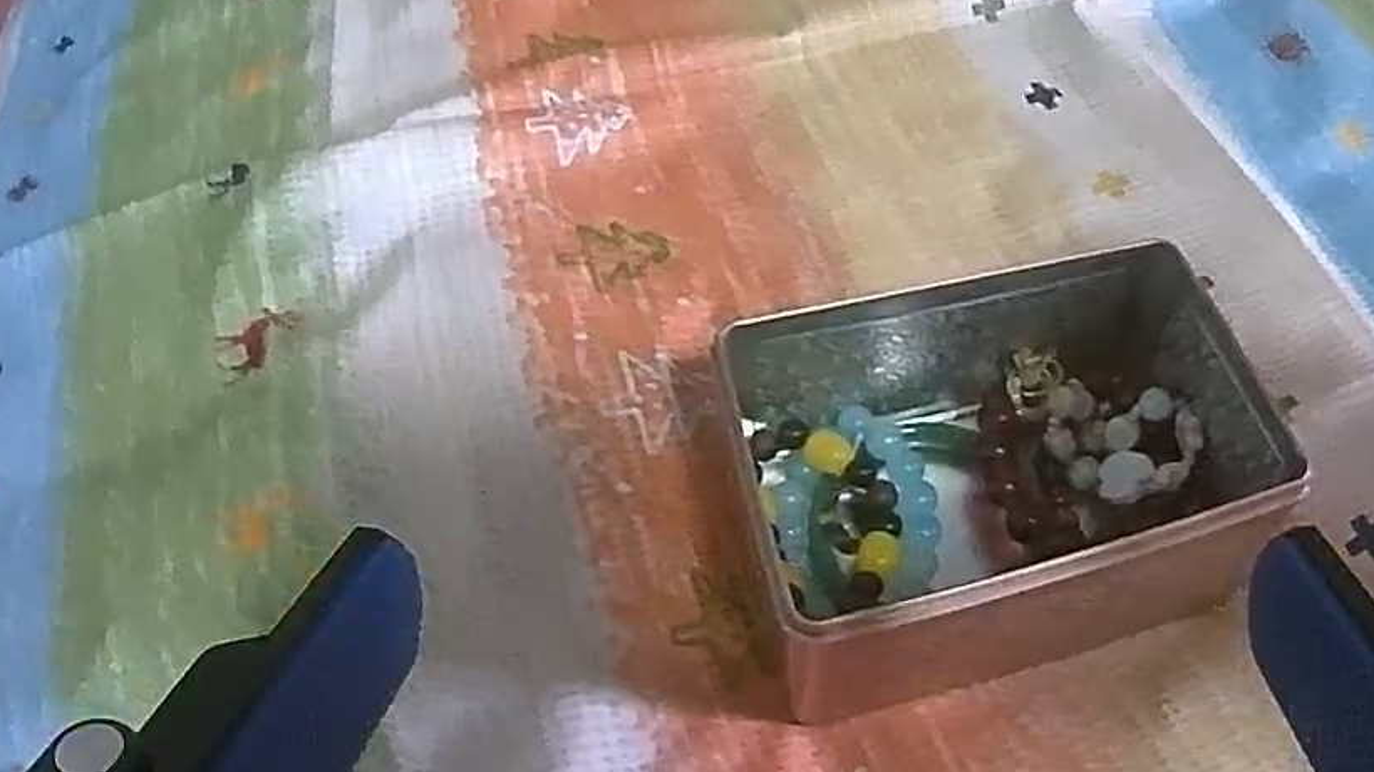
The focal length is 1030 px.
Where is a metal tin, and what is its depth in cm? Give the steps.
Location: (920, 355)
Edges: (968, 280), (1064, 654)
Apparent size = sqrt((1064 - 968)**2 + (654 - 280)**2) = 386 px
Physical size ~ 10.7 cm
Distance from the camera = focal length * physical size / apparent size = 1030 * 10.7 / 386 = 28.6 cm
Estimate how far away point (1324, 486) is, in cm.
29.5
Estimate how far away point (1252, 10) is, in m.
0.47
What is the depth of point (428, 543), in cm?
27.6
